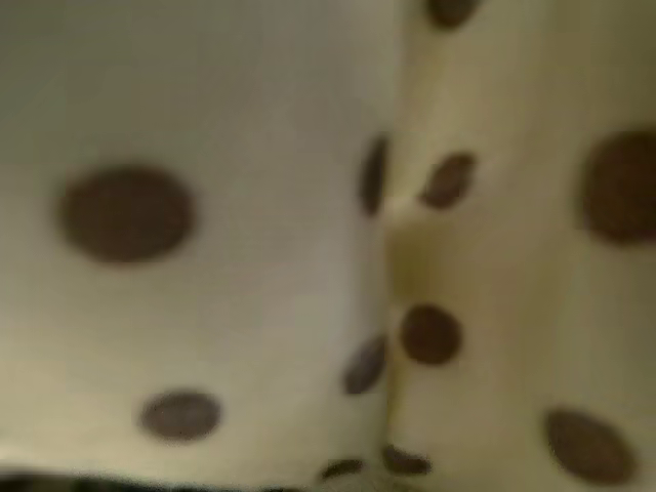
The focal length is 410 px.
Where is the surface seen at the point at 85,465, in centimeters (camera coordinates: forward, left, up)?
(7.0, 4.2, -3.9)

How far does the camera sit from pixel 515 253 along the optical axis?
2.48 inches

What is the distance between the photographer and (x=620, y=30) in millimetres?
50

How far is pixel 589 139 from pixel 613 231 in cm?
1.3

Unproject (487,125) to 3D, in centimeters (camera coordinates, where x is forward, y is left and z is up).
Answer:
(6.8, -2.8, 2.0)

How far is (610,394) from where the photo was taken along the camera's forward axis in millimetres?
52

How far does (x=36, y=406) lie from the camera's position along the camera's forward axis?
0.068 meters

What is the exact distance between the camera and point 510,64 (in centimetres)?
6.4

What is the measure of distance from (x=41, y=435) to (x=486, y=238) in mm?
83

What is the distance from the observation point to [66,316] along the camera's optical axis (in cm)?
6.7

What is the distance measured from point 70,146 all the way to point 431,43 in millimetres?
61

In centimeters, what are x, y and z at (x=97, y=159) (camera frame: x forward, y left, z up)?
(6.1, 3.4, 1.3)

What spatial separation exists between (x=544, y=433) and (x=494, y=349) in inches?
0.55

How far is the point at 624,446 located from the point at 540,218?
0.032m

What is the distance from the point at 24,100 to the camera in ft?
0.217

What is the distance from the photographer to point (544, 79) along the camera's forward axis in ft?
0.197

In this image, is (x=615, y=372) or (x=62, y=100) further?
(x=62, y=100)

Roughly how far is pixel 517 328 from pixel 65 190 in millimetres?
66

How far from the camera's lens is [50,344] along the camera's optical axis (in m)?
0.072
